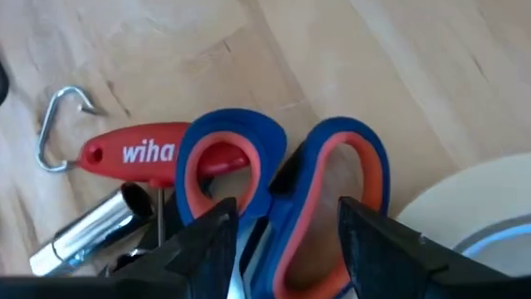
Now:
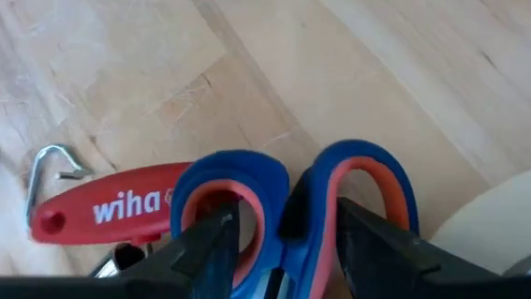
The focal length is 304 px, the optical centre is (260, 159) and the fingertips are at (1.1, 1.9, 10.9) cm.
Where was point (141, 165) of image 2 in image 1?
[159, 118]
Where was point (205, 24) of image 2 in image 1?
out of view
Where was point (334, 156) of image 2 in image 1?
[329, 129]
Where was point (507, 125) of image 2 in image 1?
[482, 122]
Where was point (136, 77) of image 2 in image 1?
[159, 34]
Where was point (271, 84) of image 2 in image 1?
[285, 58]
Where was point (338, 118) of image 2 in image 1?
[339, 97]
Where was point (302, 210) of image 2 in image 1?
[293, 171]
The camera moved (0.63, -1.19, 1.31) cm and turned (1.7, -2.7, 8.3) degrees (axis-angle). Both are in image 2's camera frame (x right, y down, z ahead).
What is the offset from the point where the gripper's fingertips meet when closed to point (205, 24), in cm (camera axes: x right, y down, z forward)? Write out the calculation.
In image 1: out of view, so can't triangulate
Depth ~ 12.7 cm
Right of the camera = (x - centre x) * depth / focal length = (205 - 260) * 12.7 / 304 = -2.3 cm
Down from the camera = (y - centre y) * depth / focal length = (24 - 159) * 12.7 / 304 = -5.6 cm
Offset = (right, down, depth) - fingertips = (-2.3, -5.6, 12.7) - (1.1, 1.9, 10.9) = (-3.4, -7.5, 1.8) cm
Between the fingers? no
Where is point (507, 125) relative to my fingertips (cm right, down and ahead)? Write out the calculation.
In image 1: (482, 122)
Lens distortion: small
Corrected for the turn = (482, 122) rotated by (-1.7, 2.7, -8.3) degrees = (496, 96)
Parallax in y = 96 - 125 = -29 px
Pixels from centre = 96 - 159 = -63 px
Depth = (focal length * move down - pixels from centre * move ahead) / parallax = (304 * (-1.19) - (-63) * 1.31) / (-29) = (-361.76 - (-82.53)) / (-29) = -279.23 / (-29) = 9.6 cm
Right of the camera ~ 8.0 cm
Down from the camera ~ -1.1 cm
Offset = (right, down, depth) - fingertips = (8.0, -1.1, 9.6) - (1.1, 1.9, 10.9) = (6.9, -3.0, -1.3) cm
Between the fingers? no
